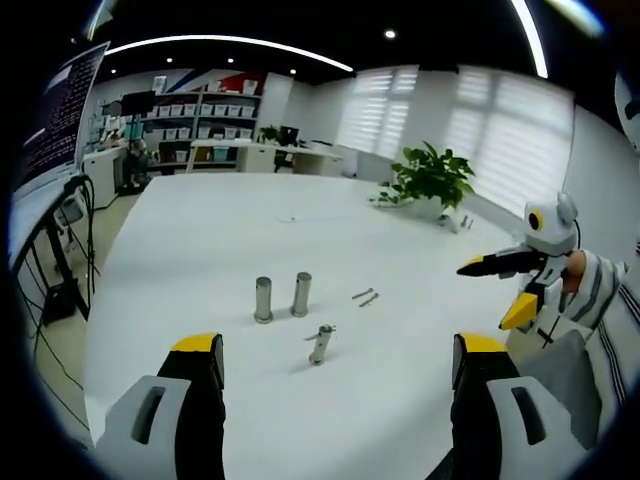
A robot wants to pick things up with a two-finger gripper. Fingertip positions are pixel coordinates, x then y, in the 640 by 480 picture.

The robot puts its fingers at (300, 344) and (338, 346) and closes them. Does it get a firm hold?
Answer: Yes

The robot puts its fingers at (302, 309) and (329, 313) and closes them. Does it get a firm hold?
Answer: No

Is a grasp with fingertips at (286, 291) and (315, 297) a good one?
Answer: Yes

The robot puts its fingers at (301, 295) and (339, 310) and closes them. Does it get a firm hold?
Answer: No

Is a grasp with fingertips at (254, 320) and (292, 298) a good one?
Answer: No

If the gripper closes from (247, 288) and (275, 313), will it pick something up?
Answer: Yes

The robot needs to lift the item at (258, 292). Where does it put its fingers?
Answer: [[247, 299], [279, 300]]

